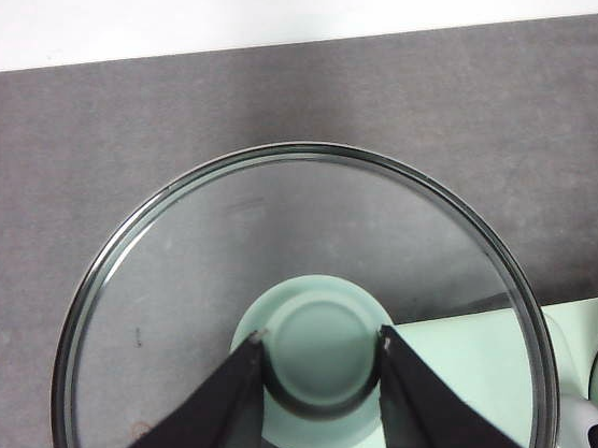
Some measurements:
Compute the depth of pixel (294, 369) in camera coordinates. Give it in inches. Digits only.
4.4
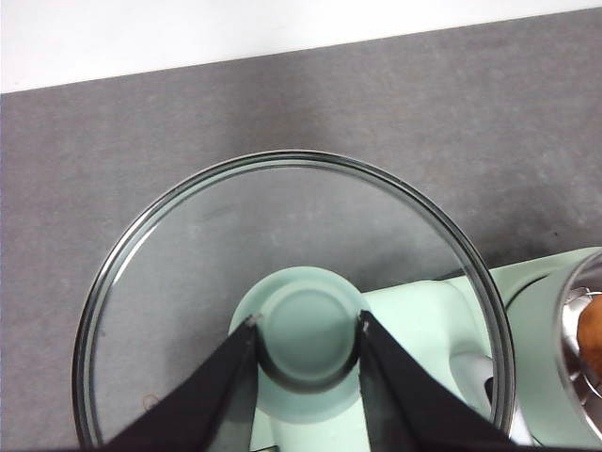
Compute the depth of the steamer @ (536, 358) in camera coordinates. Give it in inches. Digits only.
11.6
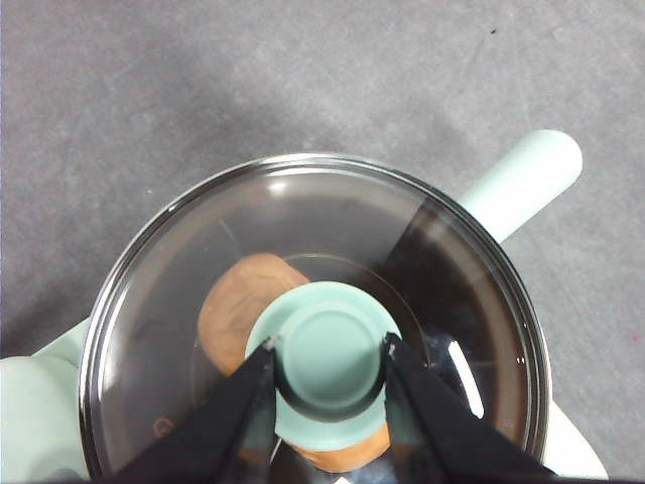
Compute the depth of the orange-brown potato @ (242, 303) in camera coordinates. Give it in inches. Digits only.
7.1
